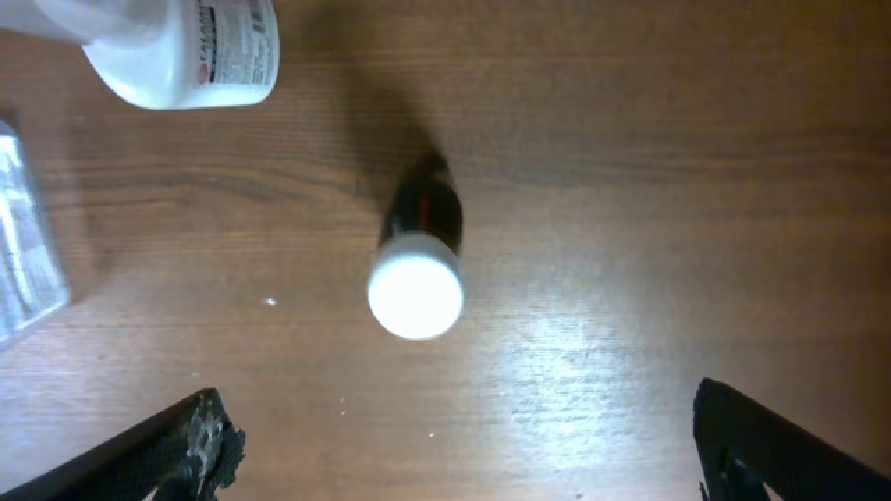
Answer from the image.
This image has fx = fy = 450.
Prompt: Compared to the white squeeze bottle, is the white cap seen at <415, 287> more to the left or to the right in this photo?
Response: right

Prompt: In the image, should the white squeeze bottle move up or down to reach the white cap seen at <415, 287>?
Response: down

Prompt: fingertips short of the white cap seen at <415, 287> after moving the gripper 20 millimetres forward? Answer yes or no.
Response: Yes.

